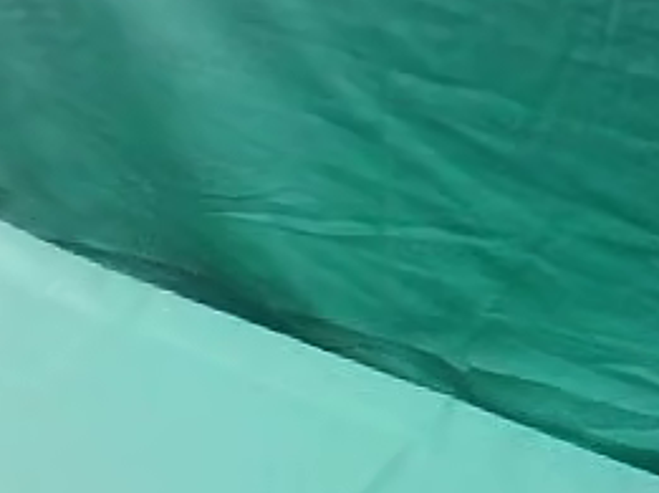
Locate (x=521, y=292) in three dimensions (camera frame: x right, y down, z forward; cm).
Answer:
(11.0, 2.6, 70.4)

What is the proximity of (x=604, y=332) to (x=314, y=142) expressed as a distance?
0.681ft

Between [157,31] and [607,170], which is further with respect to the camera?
[157,31]

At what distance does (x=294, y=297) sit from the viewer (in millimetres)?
799

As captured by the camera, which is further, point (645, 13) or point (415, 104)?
point (415, 104)

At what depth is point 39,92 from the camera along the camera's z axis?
34.00 inches

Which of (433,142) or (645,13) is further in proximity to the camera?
(433,142)

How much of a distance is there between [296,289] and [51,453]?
0.196 metres

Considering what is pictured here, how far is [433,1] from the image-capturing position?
2.201 feet

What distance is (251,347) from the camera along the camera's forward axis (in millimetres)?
766

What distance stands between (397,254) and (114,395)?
181 mm

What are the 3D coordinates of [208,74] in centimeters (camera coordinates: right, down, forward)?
(-7.2, -10.4, 77.6)

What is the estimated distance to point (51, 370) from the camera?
2.427 ft

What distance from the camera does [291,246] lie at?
787mm

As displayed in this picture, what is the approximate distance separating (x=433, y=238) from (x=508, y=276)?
2.05 inches

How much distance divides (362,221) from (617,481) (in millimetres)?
219

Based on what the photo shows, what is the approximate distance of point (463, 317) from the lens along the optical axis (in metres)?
0.733

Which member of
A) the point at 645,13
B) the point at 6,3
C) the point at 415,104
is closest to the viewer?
the point at 645,13

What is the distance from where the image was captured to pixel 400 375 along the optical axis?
77.0cm

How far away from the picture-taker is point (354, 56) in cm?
71.2

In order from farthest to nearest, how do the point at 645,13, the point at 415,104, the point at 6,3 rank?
the point at 6,3 → the point at 415,104 → the point at 645,13

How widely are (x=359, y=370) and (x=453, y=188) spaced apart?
127 mm

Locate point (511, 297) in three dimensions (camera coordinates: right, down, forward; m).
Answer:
(0.105, 0.029, 0.708)
